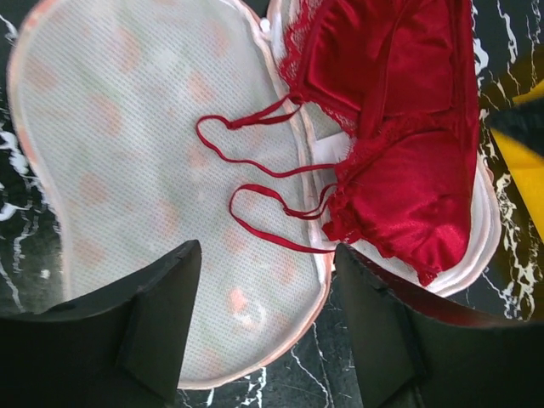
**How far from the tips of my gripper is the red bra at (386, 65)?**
18.2 cm

